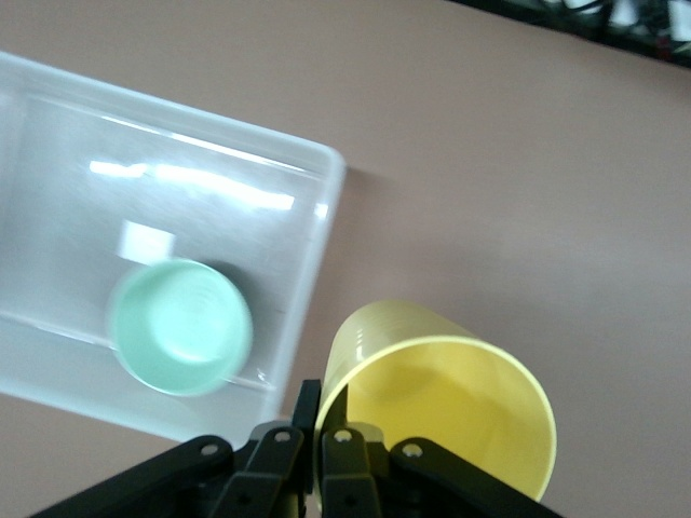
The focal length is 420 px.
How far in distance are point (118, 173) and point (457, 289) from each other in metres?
0.335

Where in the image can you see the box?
(313, 162)

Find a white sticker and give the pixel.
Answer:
[141, 240]

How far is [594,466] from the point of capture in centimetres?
42.1

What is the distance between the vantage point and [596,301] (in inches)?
15.85

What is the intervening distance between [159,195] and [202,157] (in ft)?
0.179

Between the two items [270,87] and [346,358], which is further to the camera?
[270,87]

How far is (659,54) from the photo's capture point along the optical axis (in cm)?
37.3

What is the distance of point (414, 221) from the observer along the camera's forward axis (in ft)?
1.288

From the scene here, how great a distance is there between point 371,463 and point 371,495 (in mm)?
26

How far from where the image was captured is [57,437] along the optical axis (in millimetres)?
414

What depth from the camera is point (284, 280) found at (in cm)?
39.7

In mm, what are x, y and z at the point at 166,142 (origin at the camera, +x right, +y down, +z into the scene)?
(-167, -111, 382)

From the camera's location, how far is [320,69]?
1.239ft

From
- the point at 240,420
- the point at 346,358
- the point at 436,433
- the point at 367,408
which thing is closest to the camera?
the point at 346,358

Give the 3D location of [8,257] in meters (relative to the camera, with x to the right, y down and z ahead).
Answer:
(-0.323, -0.006, 0.393)

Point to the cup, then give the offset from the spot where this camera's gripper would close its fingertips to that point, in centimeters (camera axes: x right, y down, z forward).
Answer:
[442, 400], offset (5.6, 0.6, 4.2)

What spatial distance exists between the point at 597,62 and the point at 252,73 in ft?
1.034

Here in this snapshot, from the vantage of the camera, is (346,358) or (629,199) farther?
(629,199)

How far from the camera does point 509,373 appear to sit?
161 mm
